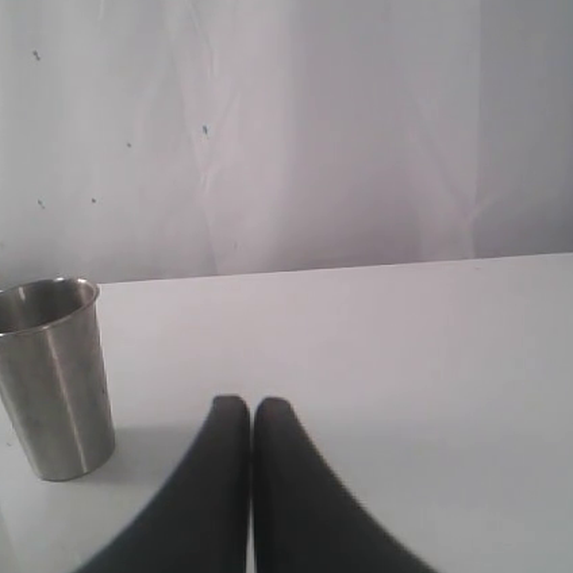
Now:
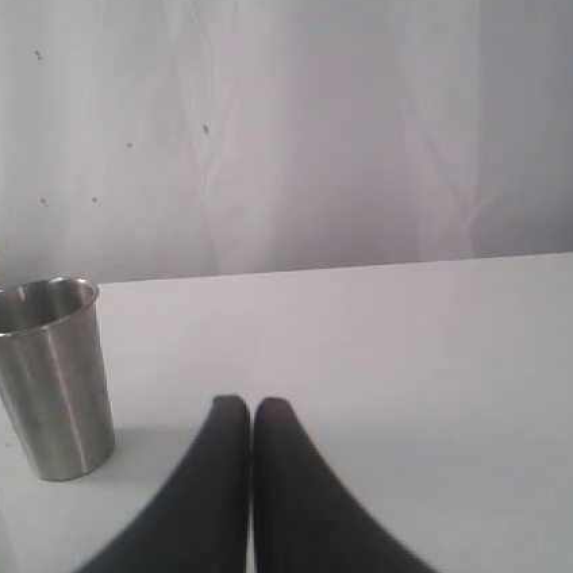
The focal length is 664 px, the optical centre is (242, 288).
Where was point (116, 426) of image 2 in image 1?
[117, 425]
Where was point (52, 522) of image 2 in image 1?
[52, 523]
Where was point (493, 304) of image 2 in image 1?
[496, 303]
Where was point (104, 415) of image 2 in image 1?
[105, 415]
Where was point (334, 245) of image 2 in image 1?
[333, 246]
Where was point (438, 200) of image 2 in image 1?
[438, 200]
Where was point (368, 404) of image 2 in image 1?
[372, 403]
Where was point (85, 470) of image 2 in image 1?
[86, 470]
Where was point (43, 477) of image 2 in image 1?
[44, 477]
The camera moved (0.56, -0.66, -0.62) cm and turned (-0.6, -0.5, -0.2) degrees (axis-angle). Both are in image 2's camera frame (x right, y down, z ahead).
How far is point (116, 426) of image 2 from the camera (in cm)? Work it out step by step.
In image 1: (117, 425)
Lens distortion: small
Without the rotation = (117, 425) rotated by (0.6, 0.5, 0.2) degrees = (123, 417)
Shift in y = 417 - 426 = -9 px, too small to triangulate
Depth ≈ 49.6 cm
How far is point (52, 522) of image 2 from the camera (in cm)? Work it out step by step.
In image 1: (52, 523)
Lens distortion: small
Without the rotation = (52, 523) rotated by (0.6, 0.5, 0.2) degrees = (58, 514)
Shift in y = 514 - 522 = -8 px, too small to triangulate
Depth ≈ 40.1 cm
